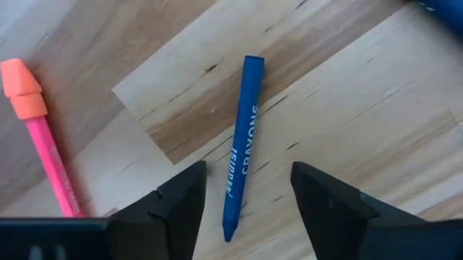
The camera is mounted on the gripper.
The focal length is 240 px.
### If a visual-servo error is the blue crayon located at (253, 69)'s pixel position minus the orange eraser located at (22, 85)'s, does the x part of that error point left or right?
Right

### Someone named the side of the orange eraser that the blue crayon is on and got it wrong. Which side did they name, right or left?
Left

